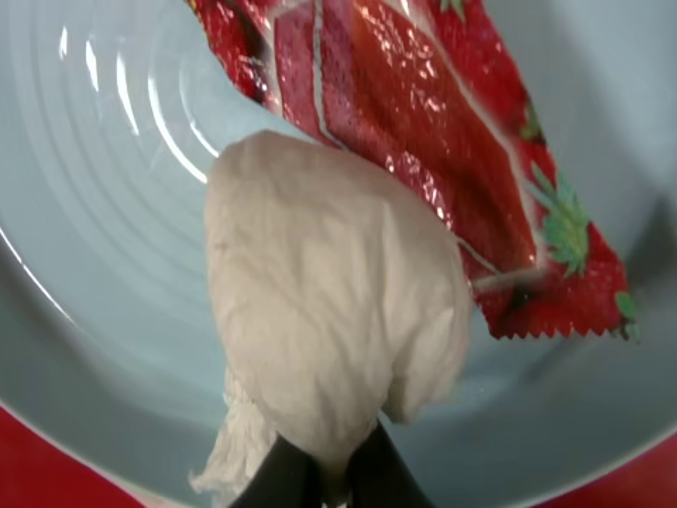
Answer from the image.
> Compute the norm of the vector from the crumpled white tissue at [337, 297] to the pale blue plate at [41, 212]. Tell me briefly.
3.3 inches
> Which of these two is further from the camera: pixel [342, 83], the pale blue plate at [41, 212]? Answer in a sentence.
The pale blue plate at [41, 212] is further away.
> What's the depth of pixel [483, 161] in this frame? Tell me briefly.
About 2.7 inches.
